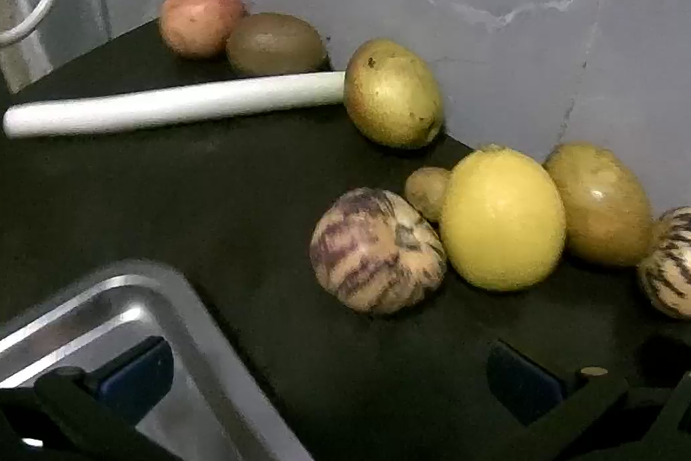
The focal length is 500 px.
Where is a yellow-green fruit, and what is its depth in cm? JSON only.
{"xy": [393, 93], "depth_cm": 24.6}
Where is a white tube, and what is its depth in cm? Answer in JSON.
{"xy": [173, 107], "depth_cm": 28.1}
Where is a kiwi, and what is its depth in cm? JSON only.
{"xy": [278, 45], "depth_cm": 29.2}
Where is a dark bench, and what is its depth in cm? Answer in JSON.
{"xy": [126, 227], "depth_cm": 24.6}
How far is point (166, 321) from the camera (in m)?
0.20
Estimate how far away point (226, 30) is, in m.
0.33
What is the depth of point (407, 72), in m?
0.25
